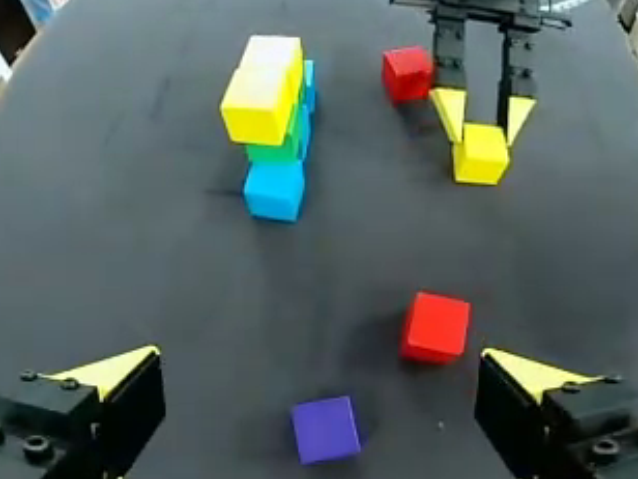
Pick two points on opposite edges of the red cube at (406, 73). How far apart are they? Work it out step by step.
True size ≈ 4.3 cm
Endpoints: (403, 47), (411, 101)
Size in the image = √((411 − 403)² + (101 − 47)²) = 55 px
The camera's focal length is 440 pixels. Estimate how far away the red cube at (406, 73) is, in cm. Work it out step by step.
Depth = focal length × true size ÷ size in the image = 440 × 4.3 ÷ 55 = 34.4 cm
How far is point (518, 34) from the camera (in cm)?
27.2
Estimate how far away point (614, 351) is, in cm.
22.5
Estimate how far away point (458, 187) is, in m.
0.294
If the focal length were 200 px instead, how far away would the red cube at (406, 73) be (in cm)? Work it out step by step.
Depth = focal length × true size ÷ size in the image = 200 × 4.3 ÷ 55 = 15.6 cm
